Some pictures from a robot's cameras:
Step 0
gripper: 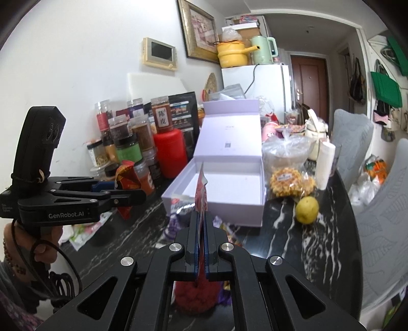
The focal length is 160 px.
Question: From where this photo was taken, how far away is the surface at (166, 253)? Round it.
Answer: 0.07 meters.

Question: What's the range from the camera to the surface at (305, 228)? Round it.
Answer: 0.26 meters.

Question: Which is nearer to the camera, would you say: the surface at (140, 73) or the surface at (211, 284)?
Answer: The surface at (211, 284).

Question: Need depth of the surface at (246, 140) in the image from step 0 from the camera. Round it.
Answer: 0.49 meters.

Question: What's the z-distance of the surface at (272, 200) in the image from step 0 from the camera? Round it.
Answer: 0.36 meters.

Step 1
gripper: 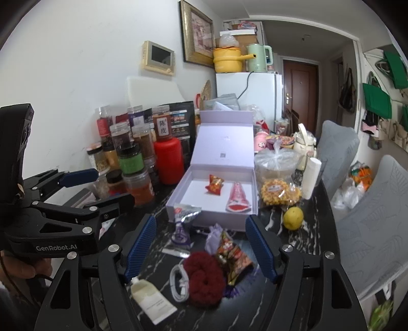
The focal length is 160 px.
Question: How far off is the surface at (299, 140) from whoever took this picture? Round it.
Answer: 0.53 meters.

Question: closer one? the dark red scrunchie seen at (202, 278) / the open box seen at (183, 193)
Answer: The dark red scrunchie.

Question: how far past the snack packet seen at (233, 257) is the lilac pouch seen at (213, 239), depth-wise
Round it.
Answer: 0.07 meters.

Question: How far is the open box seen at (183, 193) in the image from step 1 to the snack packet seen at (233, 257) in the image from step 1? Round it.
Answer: 0.29 meters.

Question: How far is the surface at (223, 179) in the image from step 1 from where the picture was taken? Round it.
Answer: 0.55 meters.

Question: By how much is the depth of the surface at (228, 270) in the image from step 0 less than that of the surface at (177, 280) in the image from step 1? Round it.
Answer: 0.19 meters.

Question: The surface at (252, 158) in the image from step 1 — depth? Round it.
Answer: 0.52 meters.

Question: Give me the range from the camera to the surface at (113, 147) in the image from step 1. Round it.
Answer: 0.47 meters.

